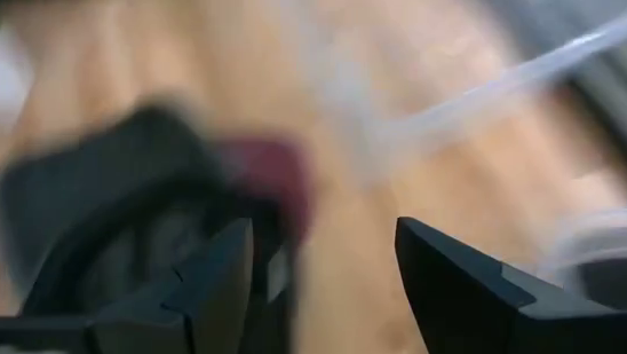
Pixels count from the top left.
**Can you tell me whether point x=127, y=89 or point x=422, y=281 is closer to the camera?**
Point x=422, y=281

**Which sits closer to the camera, point x=69, y=75 or point x=166, y=259, in this frame?**
Point x=166, y=259

**How far away does point x=206, y=47 sit from the point where this was shot? A rough figure will do.**
Approximately 41 cm

**What is the Euclidean distance between point x=206, y=47 and point x=422, y=281? A rough figure will do.**
Approximately 39 cm

